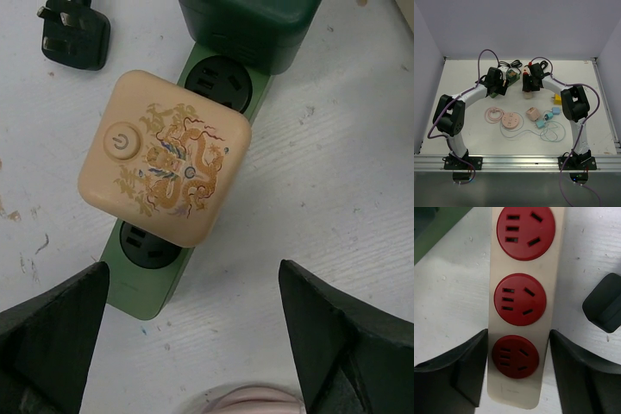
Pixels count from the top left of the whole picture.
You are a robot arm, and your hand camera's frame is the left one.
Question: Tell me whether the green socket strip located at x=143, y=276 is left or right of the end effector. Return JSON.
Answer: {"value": "left"}

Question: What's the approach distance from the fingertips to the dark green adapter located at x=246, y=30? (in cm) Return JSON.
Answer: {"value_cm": 6.3}

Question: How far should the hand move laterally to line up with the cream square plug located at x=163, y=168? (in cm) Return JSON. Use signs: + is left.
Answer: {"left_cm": 1.0}

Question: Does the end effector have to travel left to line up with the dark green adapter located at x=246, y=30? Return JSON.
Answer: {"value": false}

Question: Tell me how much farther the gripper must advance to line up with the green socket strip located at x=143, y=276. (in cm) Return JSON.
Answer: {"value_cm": 2.0}

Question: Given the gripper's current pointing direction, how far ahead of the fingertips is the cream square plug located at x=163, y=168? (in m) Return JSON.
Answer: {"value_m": 0.015}

